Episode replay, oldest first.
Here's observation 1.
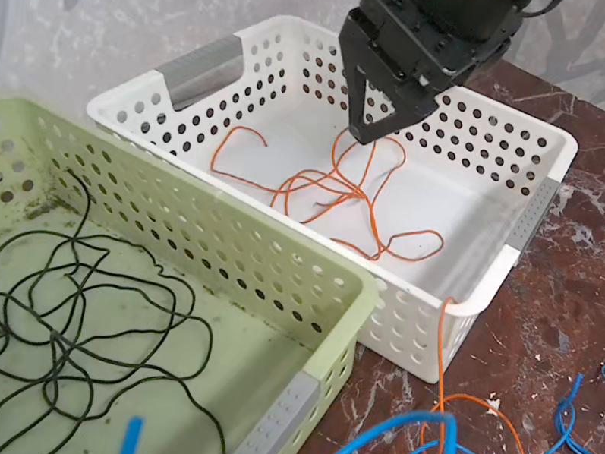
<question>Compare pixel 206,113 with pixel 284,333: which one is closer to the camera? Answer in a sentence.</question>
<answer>Of the two, pixel 206,113 and pixel 284,333, the one nearest the camera is pixel 284,333.</answer>
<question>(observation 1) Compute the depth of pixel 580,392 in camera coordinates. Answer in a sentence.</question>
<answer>Pixel 580,392 appears at a camera distance of 30.5 cm.</answer>
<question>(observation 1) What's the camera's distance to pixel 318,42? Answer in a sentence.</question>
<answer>The picture puts pixel 318,42 at a depth of 49.1 cm.</answer>
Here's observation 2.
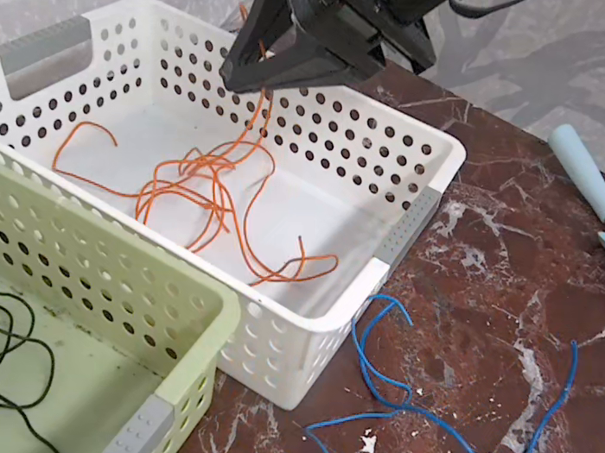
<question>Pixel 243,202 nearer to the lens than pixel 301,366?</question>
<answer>No.</answer>
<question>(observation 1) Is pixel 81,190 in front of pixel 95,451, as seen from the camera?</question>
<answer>No.</answer>
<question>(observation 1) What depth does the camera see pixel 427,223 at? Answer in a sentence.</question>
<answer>From where the picture was taken, pixel 427,223 is about 41.9 cm away.</answer>
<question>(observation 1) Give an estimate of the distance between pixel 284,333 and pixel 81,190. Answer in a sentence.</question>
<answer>Pixel 81,190 lies at a distance from pixel 284,333 of about 18.2 cm.</answer>
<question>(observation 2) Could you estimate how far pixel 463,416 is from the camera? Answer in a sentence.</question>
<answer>Looking through the camera, pixel 463,416 is about 34.5 cm away.</answer>
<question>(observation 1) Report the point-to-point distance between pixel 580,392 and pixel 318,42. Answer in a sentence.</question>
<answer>The direct distance between pixel 580,392 and pixel 318,42 works out to 36.3 cm.</answer>
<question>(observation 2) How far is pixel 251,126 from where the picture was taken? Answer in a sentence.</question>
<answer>By my estimate, pixel 251,126 is 49.6 cm from the camera.</answer>
